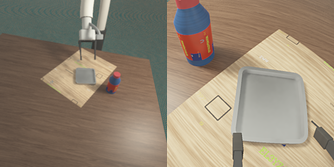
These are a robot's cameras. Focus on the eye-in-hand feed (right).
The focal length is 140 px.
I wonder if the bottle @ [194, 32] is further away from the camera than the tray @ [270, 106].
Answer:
no
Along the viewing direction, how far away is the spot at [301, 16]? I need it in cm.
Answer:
Somewhere near 34.2 cm.
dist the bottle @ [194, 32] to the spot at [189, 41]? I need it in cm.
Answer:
The distance is about 1.8 cm.
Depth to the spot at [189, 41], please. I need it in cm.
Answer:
About 16.4 cm from the camera.
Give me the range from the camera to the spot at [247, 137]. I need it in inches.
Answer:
The spot at [247, 137] sits about 6.1 in away.
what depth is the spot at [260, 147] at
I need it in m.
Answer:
The spot at [260, 147] sits about 0.163 m away.
